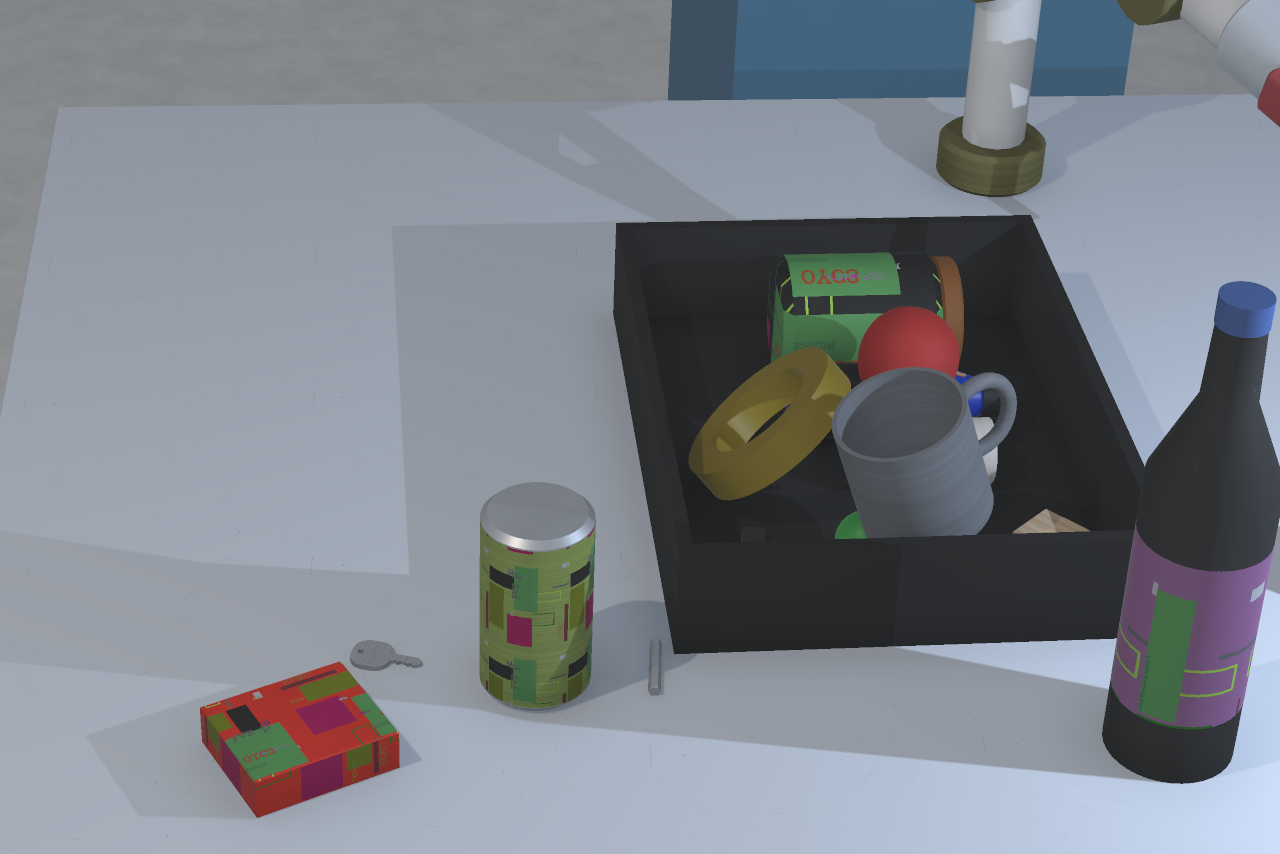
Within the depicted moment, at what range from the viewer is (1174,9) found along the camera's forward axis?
70.72 inches

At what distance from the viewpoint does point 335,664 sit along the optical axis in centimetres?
158.7

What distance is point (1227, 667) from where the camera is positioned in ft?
4.998

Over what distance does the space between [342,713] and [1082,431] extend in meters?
0.554

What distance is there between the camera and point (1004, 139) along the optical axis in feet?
7.020

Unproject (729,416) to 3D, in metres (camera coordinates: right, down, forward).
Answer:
(0.059, -0.007, 1.797)

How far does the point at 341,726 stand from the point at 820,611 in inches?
11.82

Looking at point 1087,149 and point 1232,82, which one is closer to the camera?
point 1087,149

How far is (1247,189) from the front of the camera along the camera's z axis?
2176 mm

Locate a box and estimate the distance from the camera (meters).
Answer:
[299,738], 1.531 meters

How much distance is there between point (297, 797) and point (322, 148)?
2.589ft

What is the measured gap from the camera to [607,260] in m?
2.047

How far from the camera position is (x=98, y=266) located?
6.607 ft

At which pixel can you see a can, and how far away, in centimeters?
(536, 595), 155.0 centimeters

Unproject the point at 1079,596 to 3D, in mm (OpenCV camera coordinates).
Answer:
(266, 103, 1656)

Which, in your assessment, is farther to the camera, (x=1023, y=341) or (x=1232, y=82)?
(x=1232, y=82)

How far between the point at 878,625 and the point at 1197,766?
0.691 feet

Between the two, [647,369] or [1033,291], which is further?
[1033,291]

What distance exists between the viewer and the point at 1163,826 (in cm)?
153.4
